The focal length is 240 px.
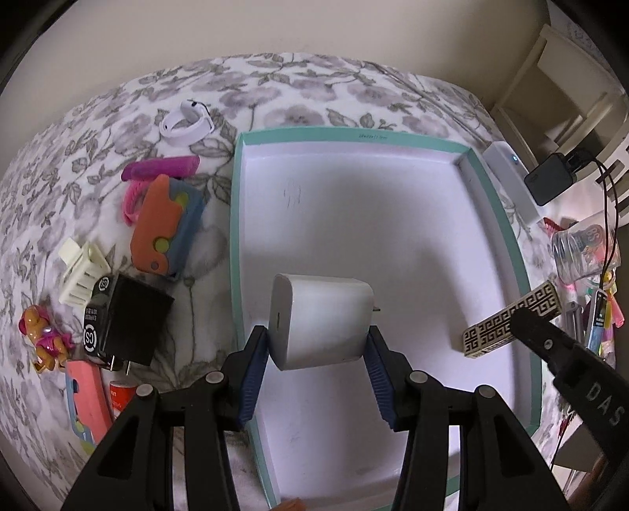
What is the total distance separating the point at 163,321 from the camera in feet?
0.42

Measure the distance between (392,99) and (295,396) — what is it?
33.8 centimetres

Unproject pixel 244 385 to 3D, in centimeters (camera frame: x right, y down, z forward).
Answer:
(-2.3, 3.9, 7.3)

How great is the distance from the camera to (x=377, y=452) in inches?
4.96

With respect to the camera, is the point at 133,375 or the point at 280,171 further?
the point at 280,171

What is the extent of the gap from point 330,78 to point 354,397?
354 millimetres

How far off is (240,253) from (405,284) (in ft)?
0.38

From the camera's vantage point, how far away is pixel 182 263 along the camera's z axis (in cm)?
15.4

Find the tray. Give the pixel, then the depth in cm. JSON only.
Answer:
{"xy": [235, 219], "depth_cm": 14.3}

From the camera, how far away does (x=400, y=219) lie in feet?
0.60

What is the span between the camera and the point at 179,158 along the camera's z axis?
152 mm

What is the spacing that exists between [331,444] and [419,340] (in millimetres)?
93

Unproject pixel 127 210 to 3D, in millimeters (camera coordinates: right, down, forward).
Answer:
(-157, -50, 154)

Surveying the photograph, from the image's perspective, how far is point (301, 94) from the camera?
0.747 ft

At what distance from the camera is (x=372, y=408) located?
5.37 inches

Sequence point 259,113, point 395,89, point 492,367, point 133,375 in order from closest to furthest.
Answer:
point 133,375 < point 492,367 < point 259,113 < point 395,89

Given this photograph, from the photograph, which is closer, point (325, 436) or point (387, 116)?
point (325, 436)

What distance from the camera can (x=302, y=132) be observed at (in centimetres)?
17.2
